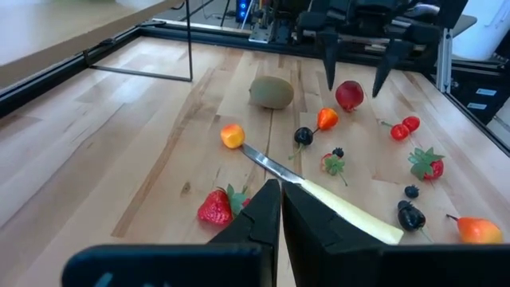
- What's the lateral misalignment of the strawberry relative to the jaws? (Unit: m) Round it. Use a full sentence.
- Relative to the jaws, the side-to-side position of the strawberry is 0.05 m to the left.
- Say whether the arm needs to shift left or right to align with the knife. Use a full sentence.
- Relative to the gripper, the knife is on the right.
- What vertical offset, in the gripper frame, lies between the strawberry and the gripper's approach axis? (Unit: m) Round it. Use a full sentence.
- For the arm to point straight at the strawberry, its up/down shift in the gripper's own frame is 0.08 m down.
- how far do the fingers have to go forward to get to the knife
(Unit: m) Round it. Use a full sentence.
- For the fingertips to be even with the knife, the arm must advance 0.15 m.
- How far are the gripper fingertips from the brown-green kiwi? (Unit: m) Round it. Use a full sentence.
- The gap between the jaw tips and the brown-green kiwi is about 0.32 m.
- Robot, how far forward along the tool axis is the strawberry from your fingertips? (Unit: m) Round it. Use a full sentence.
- Along the tool axis, the strawberry sits beyond the tool tip by 0.11 m.
